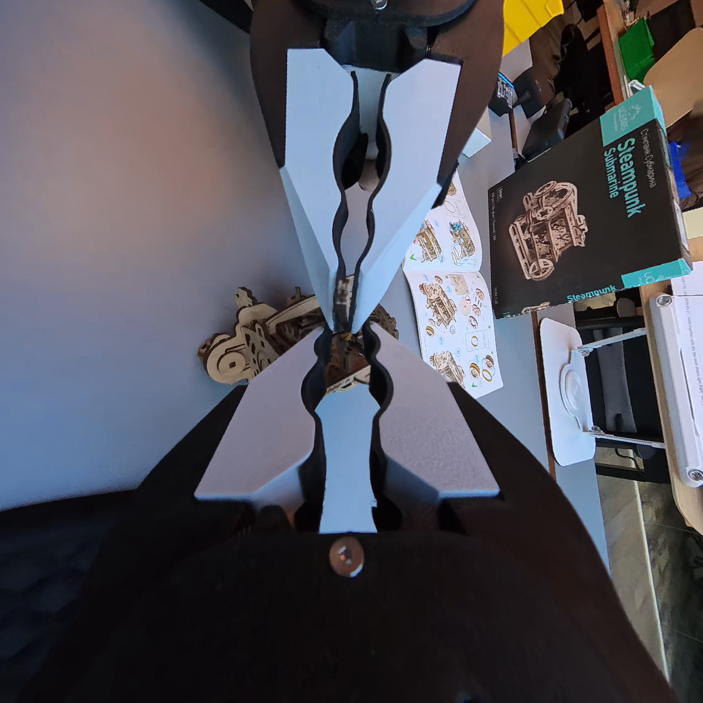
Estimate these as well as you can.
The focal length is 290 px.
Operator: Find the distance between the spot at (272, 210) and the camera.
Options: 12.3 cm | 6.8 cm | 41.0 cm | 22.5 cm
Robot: 22.5 cm
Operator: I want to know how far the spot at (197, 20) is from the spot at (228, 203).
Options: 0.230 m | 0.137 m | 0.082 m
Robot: 0.137 m
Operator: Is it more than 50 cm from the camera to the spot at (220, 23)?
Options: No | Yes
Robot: No
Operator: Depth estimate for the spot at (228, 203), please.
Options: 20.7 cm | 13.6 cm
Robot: 20.7 cm
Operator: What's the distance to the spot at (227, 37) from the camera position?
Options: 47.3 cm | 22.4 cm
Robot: 22.4 cm
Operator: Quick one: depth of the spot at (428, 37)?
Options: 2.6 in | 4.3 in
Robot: 4.3 in
